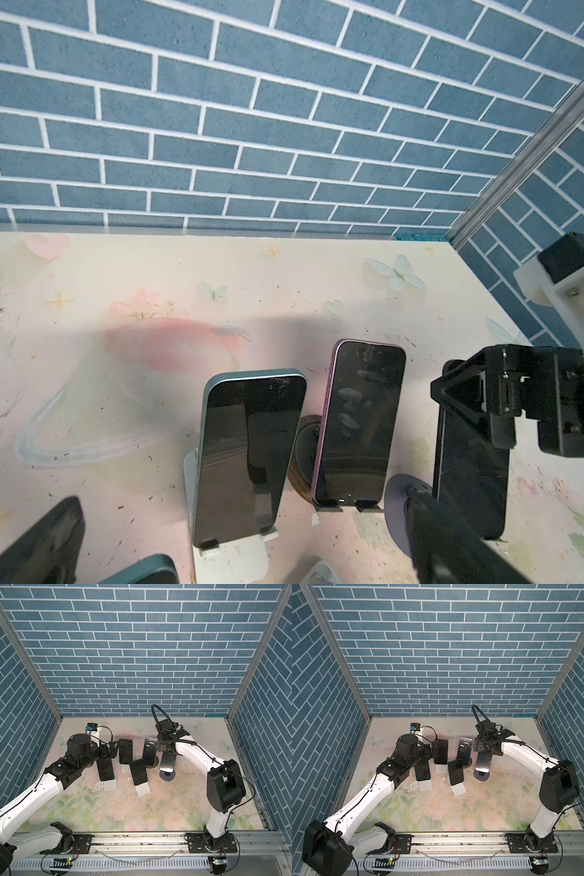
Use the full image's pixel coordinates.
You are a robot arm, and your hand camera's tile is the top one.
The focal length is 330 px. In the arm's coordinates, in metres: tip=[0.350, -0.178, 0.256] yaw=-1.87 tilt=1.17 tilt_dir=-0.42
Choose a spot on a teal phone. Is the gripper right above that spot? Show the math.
Teal phone: pixel (245, 454)
Spot straight below the gripper: (163, 565)
Error right in the picture ≈ 0.038 m
Error up in the picture ≈ 0.051 m
Picture right, in the arm's axes = (cos(yaw), sin(yaw)) = (cos(-1.87), sin(-1.87)) = (-0.295, -0.956)
Picture up, in the arm's axes = (-sin(yaw), cos(yaw)) = (0.956, -0.295)
Move = error right × picture right + error up × picture up = 0.038 × (-0.295, -0.956) + 0.051 × (0.956, -0.295) = (0.038, -0.051) m
New position = tip + move = (0.350, -0.178) + (0.038, -0.051) = (0.388, -0.229) m
Distance to move = √(0.038² + (-0.051)²) = 0.064 m
Lined up (within 0.02 m)? 0.064 ≥ 0.02, so no
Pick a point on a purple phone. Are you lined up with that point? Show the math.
Purple phone: pixel (359, 422)
Spot straight below the gripper: (163, 565)
Error right in the picture ≈ 0.151 m
Error up in the picture ≈ 0.094 m
Picture right, in the arm's axes = (cos(yaw), sin(yaw)) = (cos(-1.87), sin(-1.87)) = (-0.295, -0.956)
Picture up, in the arm's axes = (-sin(yaw), cos(yaw)) = (0.956, -0.295)
Move = error right × picture right + error up × picture up = 0.151 × (-0.295, -0.956) + 0.094 × (0.956, -0.295) = (0.045, -0.172) m
New position = tip + move = (0.350, -0.178) + (0.045, -0.172) = (0.395, -0.350) m
Distance to move = √(0.045² + (-0.172)²) = 0.178 m
Lined up (within 0.02 m)? 0.178 ≥ 0.02, so no
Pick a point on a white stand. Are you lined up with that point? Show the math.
White stand: pixel (233, 556)
Spot straight below the gripper: (163, 565)
Error right in the picture ≈ 0.059 m
Error up in the picture ≈ 0.006 m
Picture right, in the arm's axes = (cos(yaw), sin(yaw)) = (cos(-1.87), sin(-1.87)) = (-0.295, -0.956)
Picture up, in the arm's axes = (-sin(yaw), cos(yaw)) = (0.956, -0.295)
Move = error right × picture right + error up × picture up = 0.059 × (-0.295, -0.956) + 0.006 × (0.956, -0.295) = (-0.012, -0.058) m
New position = tip + move = (0.350, -0.178) + (-0.012, -0.058) = (0.338, -0.236) m
Distance to move = √((-0.012)² + (-0.058)²) = 0.059 m
Lined up (within 0.02 m)? 0.059 ≥ 0.02, so no
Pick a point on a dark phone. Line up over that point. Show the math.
Dark phone: pixel (471, 485)
Spot straight below the gripper: (163, 565)
Error right in the picture ≈ 0.253 m
Error up in the picture ≈ 0.051 m
Picture right, in the arm's axes = (cos(yaw), sin(yaw)) = (cos(-1.87), sin(-1.87)) = (-0.295, -0.956)
Picture up, in the arm's axes = (-sin(yaw), cos(yaw)) = (0.956, -0.295)
Move = error right × picture right + error up × picture up = 0.253 × (-0.295, -0.956) + 0.051 × (0.956, -0.295) = (-0.026, -0.257) m
New position = tip + move = (0.350, -0.178) + (-0.026, -0.257) = (0.324, -0.435) m
Distance to move = √((-0.026)² + (-0.257)²) = 0.258 m
Lined up before the move (within 0.02 m)? 0.258 ≥ 0.02, so no
